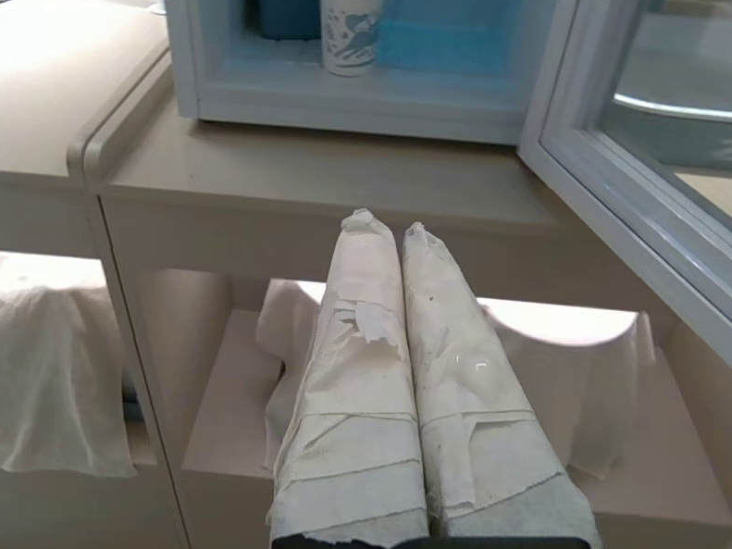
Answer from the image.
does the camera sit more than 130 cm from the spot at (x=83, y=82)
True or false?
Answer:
False.
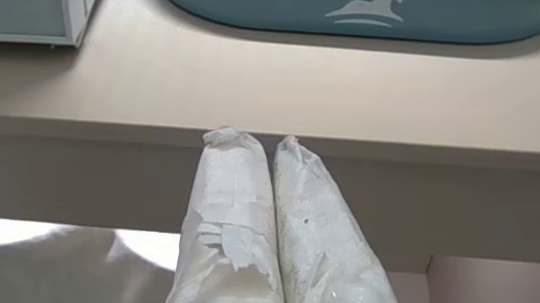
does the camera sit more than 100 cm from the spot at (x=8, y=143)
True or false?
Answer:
False.
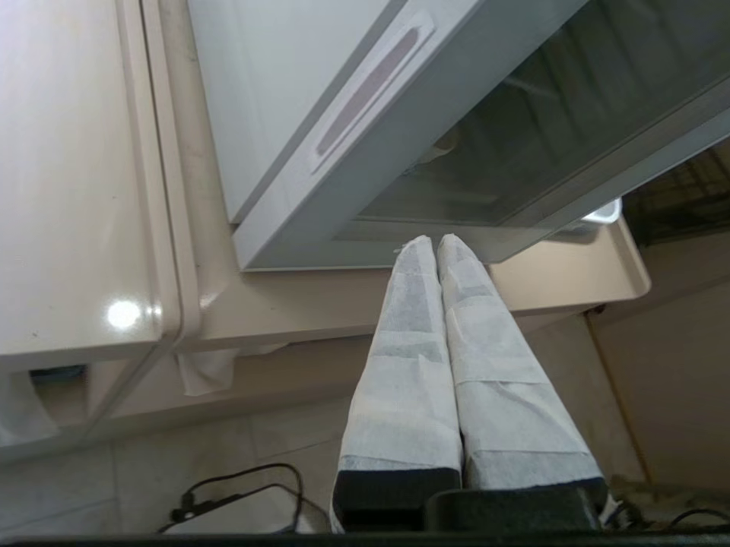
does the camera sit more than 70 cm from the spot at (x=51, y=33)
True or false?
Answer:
False.
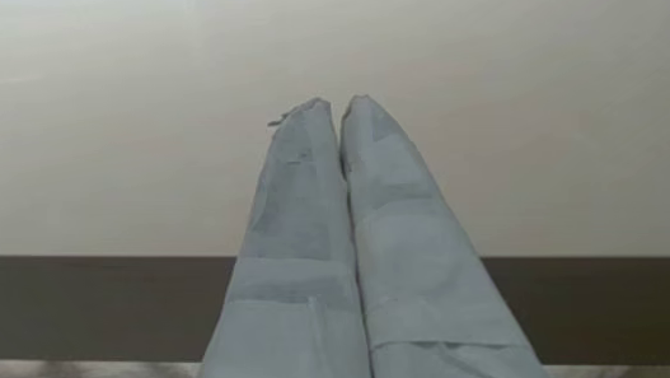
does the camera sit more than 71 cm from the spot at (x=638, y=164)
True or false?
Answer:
False.
